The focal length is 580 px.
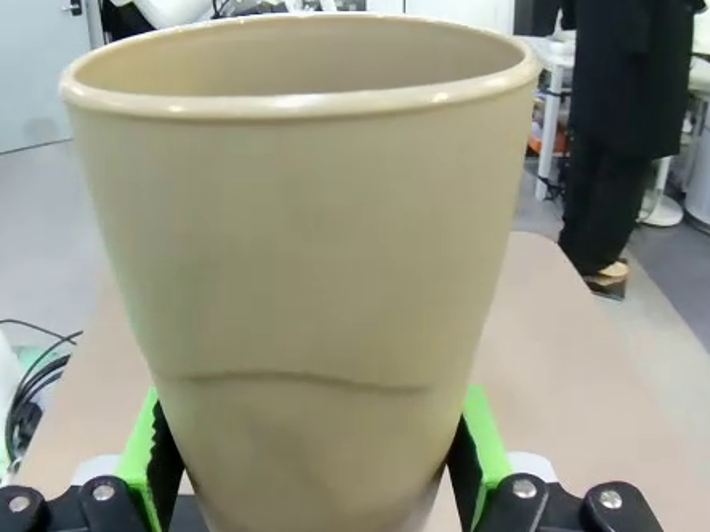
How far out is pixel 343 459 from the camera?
3.73 inches

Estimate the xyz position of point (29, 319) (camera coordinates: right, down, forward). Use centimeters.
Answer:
(-123.6, 21.5, 197.8)

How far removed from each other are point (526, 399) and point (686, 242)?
2470mm

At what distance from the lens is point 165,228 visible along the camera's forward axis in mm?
68

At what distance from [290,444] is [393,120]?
0.182 feet

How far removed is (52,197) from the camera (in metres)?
2.898

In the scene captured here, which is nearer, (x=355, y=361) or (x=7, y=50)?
(x=355, y=361)

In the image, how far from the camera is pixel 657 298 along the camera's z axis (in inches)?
83.69

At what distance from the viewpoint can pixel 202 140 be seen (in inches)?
2.35

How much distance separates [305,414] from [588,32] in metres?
2.058

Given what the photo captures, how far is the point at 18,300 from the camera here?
6.816 ft

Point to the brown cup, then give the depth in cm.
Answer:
[302,281], 7.1 cm

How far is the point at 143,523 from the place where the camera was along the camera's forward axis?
8.8 centimetres

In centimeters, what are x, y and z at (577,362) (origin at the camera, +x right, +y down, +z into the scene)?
(22.8, 9.9, 56.1)

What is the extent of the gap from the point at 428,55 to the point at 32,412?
2.279 ft

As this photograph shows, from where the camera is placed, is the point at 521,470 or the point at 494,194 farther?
the point at 521,470

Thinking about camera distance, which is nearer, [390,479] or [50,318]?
[390,479]

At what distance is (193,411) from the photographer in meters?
0.092
